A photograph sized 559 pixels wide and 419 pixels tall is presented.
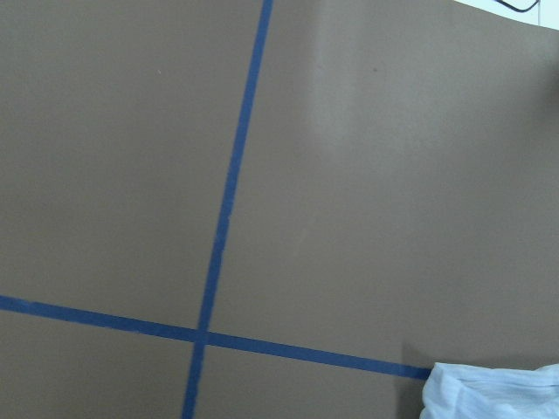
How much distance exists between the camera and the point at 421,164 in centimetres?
39.9

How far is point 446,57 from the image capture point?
0.434 metres

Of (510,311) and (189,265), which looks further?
(510,311)

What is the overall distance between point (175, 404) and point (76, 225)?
0.532 ft

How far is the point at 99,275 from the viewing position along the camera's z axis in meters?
0.324

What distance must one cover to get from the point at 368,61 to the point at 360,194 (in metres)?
0.143

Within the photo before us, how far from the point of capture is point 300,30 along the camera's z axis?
0.410 m

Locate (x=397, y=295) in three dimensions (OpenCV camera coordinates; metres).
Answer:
(0.105, 0.075, 0.362)

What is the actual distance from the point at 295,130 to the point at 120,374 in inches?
9.98

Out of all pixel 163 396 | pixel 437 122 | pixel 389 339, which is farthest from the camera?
pixel 437 122

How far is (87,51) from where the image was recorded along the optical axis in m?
0.365

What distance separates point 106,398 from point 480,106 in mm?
443

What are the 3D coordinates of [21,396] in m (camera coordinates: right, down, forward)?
(-0.189, 0.135, 0.295)

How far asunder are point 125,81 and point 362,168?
0.231 m

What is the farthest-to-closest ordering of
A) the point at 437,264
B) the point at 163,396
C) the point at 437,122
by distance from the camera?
the point at 437,122
the point at 437,264
the point at 163,396

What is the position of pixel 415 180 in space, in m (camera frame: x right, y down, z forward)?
(0.131, -0.031, 0.393)

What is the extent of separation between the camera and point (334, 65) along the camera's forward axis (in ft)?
1.336

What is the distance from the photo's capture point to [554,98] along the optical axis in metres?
0.448

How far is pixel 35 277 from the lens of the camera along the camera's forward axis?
316 millimetres

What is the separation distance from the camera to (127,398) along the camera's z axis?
1.008 ft

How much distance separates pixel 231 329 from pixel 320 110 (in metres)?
0.218

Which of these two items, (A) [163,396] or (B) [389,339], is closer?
(A) [163,396]
